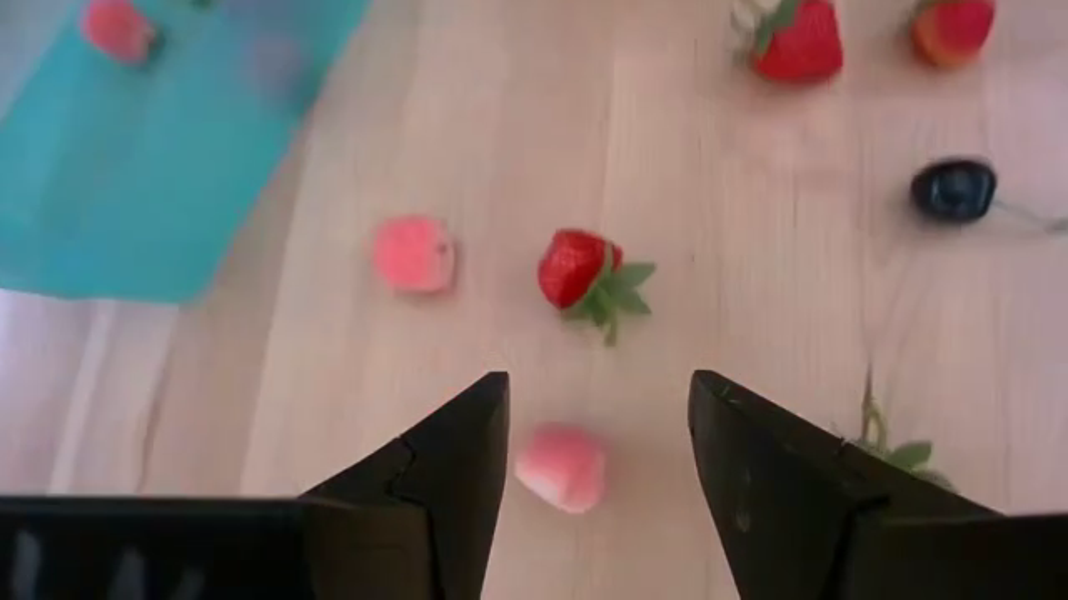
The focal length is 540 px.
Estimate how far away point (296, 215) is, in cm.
24.2
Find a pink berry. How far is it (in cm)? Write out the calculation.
Pixel: (561, 457)
Endpoints: (529, 442), (603, 491)
Span in the image = sqrt((603 - 529)^2 + (491 - 442)^2) = 89 px
True span ≈ 3.0 cm
Depth = focal length * true span / span in the image = 540 * 3.0 / 89 = 18.2 cm
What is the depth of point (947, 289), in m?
0.194
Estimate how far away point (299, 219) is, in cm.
24.2
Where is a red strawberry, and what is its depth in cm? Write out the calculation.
Pixel: (588, 282)
Endpoints: (542, 257), (646, 313)
Span in the image = sqrt((646 - 542)^2 + (313 - 257)^2) = 118 px
True span ≈ 4.4 cm
Depth = focal length * true span / span in the image = 540 * 4.4 / 118 = 20.1 cm
